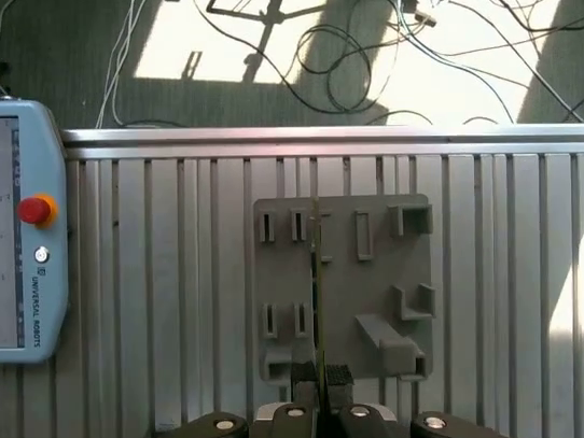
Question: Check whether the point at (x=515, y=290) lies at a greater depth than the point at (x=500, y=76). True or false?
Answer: False.

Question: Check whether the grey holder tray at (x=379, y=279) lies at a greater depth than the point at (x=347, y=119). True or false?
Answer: False.

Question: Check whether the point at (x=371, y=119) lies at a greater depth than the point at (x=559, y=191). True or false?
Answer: True.

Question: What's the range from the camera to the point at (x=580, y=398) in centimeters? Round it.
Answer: About 51 centimetres.

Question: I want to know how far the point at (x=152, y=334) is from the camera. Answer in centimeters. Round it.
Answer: About 51 centimetres.

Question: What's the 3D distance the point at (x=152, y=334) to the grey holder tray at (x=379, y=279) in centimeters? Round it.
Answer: About 28 centimetres.

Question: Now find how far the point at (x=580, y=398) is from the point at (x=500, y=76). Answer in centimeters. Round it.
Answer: About 114 centimetres.

